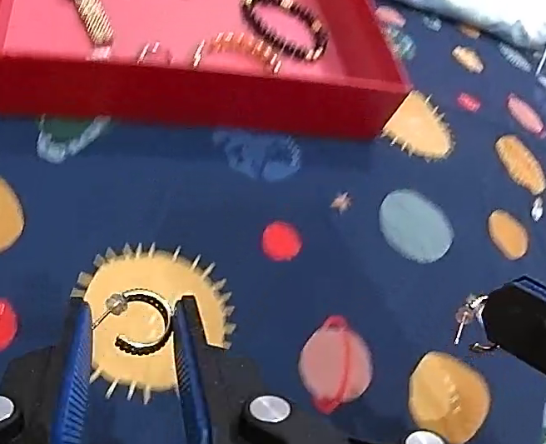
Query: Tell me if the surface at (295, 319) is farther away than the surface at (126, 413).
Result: Yes
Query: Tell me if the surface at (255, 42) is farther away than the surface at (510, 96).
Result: No
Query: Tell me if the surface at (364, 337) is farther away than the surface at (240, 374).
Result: Yes
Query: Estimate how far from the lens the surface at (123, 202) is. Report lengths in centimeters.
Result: 23.3
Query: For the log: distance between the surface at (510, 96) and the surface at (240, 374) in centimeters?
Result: 45.7
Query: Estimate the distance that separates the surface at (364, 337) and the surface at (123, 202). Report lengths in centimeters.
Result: 13.1
